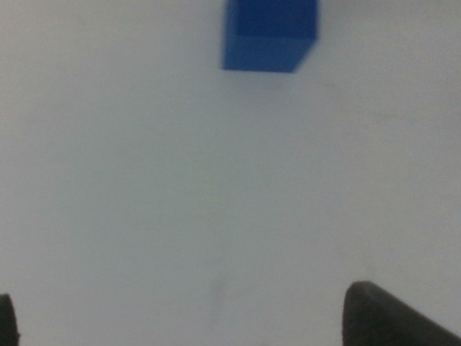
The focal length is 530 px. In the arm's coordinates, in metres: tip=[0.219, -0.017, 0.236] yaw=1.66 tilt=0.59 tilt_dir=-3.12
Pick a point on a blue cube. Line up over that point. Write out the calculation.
Blue cube: at (270, 13)
Going straight down, the gripper lands at: (166, 310)
Gap right in the picture ≈ 0.065 m
Gap up in the picture ≈ 0.166 m
Picture right, in the arm's axes = (cos(yaw), sin(yaw)) = (cos(1.66), sin(1.66)) = (-0.089, 0.996)
Picture up, in the arm's axes = (-sin(yaw), cos(yaw)) = (-0.996, -0.089)
Move = gap right × picture right + gap up × picture up = 0.065 × (-0.089, 0.996) + 0.166 × (-0.996, -0.089) = (-0.171, 0.050) m
Goal = tip + move = (0.219, -0.017) + (-0.171, 0.050) = (0.048, 0.033) m
Distance to move = √((-0.171)² + 0.050²) = 0.178 m
Lined up before moving (within 0.02 m)? 0.178 ≥ 0.02, so no
